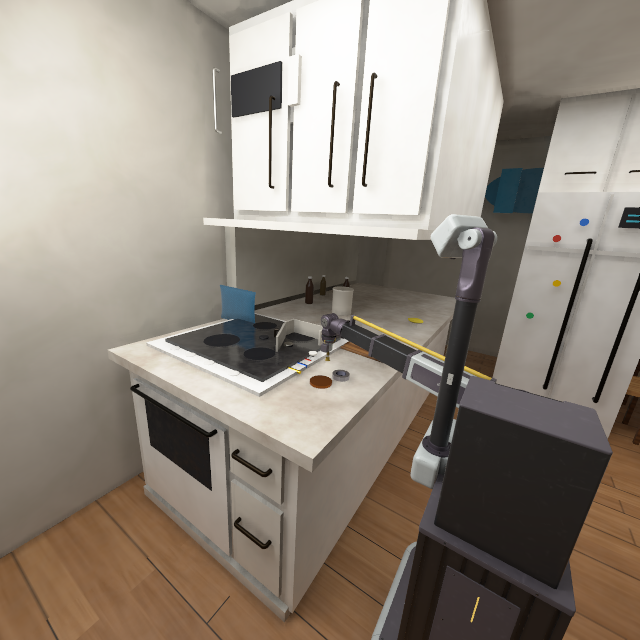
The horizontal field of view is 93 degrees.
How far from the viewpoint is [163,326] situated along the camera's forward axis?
1.897 meters

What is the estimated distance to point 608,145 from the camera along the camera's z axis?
2411 millimetres

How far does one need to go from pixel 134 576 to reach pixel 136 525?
278 millimetres

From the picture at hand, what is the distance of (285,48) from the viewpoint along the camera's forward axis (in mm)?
1493

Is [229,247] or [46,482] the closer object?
[46,482]

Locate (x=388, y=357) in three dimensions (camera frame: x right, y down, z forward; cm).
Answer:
(25.2, 13.8, 112.2)

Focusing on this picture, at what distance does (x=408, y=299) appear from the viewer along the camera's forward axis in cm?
309.1

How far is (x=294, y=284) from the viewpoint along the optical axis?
9.093ft

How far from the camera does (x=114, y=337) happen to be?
1.670m

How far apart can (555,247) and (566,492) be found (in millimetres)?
2593

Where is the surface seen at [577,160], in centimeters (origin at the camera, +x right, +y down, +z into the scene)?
(213.6, -132.3, 252.7)

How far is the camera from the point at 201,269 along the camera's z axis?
2.041m

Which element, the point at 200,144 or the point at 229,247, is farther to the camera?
the point at 229,247

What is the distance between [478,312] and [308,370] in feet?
11.734

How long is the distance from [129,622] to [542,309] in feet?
10.872

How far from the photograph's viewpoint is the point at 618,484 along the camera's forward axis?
2106 millimetres

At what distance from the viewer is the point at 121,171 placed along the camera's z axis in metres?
1.536

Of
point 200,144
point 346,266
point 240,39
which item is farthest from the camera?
point 346,266

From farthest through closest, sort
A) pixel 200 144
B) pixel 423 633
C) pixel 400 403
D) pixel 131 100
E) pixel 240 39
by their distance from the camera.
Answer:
1. pixel 400 403
2. pixel 200 144
3. pixel 240 39
4. pixel 131 100
5. pixel 423 633

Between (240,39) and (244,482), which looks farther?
(240,39)

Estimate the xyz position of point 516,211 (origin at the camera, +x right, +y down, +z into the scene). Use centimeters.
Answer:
(229.1, -126.5, 355.1)

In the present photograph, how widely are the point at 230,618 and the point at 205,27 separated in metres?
2.968

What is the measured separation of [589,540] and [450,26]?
8.560ft
